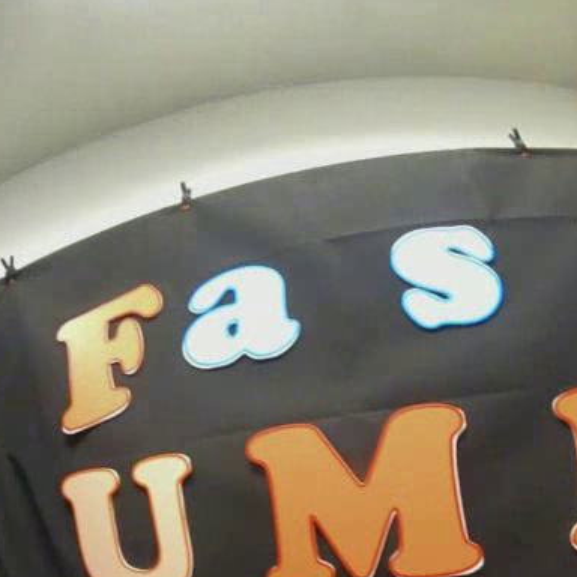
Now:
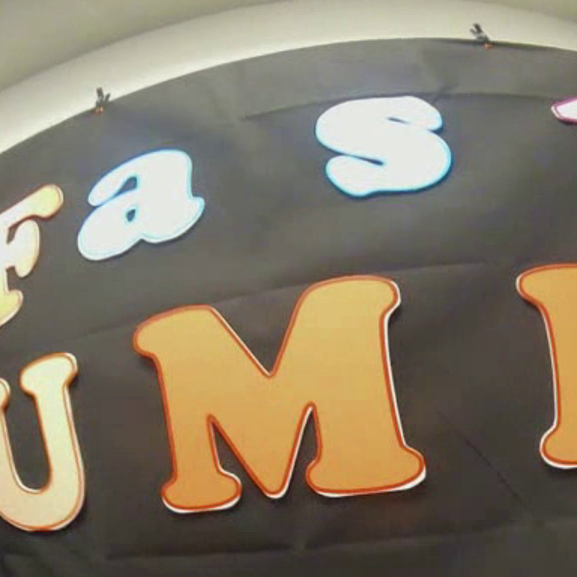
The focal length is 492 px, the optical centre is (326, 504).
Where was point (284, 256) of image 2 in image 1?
[371, 381]
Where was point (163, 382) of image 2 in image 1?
[271, 487]
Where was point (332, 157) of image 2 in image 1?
[407, 289]
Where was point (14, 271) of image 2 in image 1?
[119, 367]
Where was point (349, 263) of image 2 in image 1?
[423, 389]
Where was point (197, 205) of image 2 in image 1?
[293, 327]
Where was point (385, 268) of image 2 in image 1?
[452, 395]
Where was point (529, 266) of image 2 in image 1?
[564, 389]
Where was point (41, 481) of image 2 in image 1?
[147, 562]
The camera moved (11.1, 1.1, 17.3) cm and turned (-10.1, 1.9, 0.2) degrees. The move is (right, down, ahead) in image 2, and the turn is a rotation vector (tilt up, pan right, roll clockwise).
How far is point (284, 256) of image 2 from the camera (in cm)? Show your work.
In image 1: (371, 381)
Lens distortion: too large to triangulate
Depth by eye: about 62.0 cm
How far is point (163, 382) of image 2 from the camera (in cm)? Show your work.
In image 1: (271, 487)
Lens distortion: too large to triangulate
Depth by eye: about 69.3 cm
